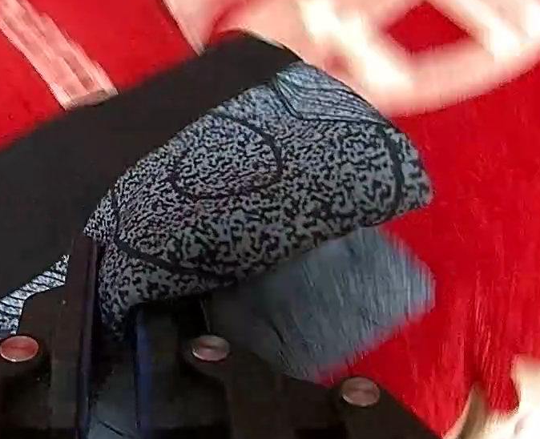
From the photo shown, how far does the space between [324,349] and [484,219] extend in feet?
0.326

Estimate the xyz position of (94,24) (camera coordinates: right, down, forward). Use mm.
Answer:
(-121, -138, 314)

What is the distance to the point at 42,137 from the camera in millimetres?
193

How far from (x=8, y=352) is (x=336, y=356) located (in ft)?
0.365

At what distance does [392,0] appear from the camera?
270 millimetres

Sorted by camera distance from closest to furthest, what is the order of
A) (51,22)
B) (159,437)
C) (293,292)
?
(159,437), (293,292), (51,22)

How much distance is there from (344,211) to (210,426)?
0.205 ft

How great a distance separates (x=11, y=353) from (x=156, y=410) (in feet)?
0.091

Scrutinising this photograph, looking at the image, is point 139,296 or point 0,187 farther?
point 0,187

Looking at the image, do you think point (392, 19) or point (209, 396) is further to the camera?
point (392, 19)

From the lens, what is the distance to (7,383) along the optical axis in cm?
7.2

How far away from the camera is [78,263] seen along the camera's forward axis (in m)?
0.111

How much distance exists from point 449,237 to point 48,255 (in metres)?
0.165

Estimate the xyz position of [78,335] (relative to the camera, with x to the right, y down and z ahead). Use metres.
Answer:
(-0.035, 0.023, 0.089)

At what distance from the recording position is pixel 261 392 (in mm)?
81

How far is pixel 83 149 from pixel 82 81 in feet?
0.374

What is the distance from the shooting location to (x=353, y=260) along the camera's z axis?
0.165m

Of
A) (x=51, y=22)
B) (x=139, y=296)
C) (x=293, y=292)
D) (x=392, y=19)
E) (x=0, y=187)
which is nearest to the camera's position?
(x=139, y=296)

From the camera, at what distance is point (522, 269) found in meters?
0.199

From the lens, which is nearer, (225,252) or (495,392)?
(225,252)

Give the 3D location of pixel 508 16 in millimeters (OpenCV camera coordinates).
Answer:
(147, -104, 247)

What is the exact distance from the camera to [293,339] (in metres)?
0.160

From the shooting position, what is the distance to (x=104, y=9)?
323 millimetres
